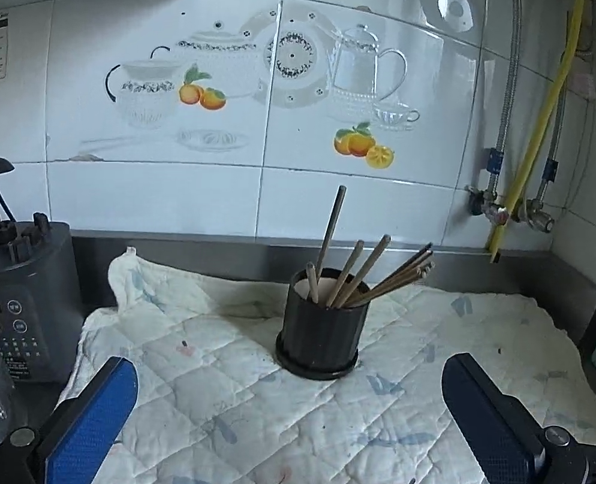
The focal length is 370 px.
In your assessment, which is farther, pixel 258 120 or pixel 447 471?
pixel 258 120

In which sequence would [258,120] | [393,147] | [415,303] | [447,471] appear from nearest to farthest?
[447,471] < [258,120] < [393,147] < [415,303]

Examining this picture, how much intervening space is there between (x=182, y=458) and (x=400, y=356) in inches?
13.29

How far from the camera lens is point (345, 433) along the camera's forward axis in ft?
1.211

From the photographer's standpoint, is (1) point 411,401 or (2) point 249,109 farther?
(2) point 249,109

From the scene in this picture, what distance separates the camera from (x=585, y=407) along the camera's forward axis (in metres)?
0.404

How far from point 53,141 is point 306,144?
0.377 meters

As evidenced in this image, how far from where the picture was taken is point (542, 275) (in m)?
0.697

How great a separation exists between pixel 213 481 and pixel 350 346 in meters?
0.237

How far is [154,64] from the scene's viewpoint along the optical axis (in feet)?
1.410

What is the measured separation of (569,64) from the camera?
43.3 centimetres

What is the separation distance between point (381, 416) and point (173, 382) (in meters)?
0.253

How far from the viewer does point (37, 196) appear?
462 millimetres

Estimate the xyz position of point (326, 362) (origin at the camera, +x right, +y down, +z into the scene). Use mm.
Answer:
(36, 152, 448)

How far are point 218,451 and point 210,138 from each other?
39.5 cm

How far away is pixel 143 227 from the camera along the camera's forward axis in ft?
1.712

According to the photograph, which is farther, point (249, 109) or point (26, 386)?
point (249, 109)

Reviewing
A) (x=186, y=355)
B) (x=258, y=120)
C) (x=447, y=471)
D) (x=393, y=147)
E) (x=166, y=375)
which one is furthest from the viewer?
(x=393, y=147)

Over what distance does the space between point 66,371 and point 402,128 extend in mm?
579

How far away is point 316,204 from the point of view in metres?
0.562

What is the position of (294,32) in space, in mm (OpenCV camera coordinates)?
(-3, -288, 449)

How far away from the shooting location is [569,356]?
50.3 centimetres

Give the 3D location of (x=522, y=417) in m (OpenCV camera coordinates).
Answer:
(0.055, 0.043, 0.070)
